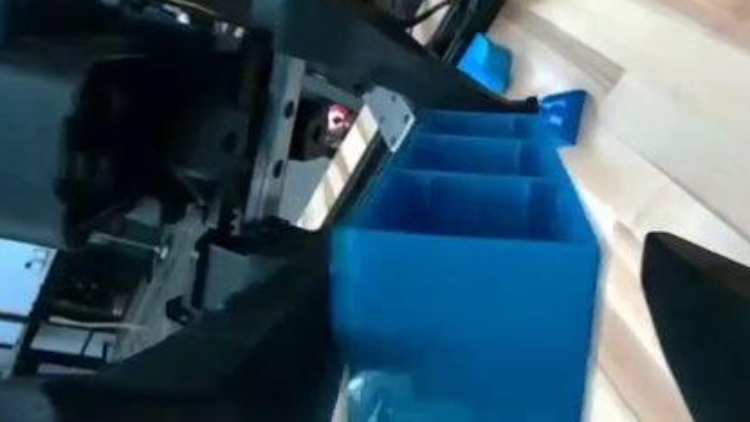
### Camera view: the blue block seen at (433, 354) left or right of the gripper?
left

